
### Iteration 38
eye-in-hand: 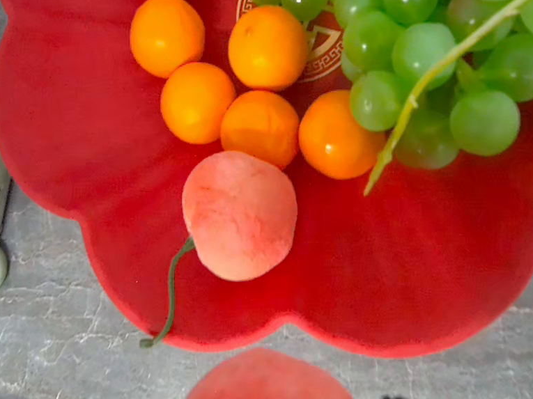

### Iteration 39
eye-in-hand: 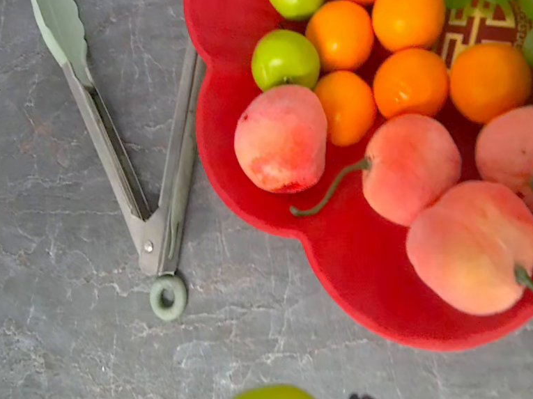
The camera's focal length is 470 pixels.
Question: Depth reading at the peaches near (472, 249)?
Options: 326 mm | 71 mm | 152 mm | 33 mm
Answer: 152 mm

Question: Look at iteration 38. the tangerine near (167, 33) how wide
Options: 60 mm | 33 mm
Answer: 33 mm

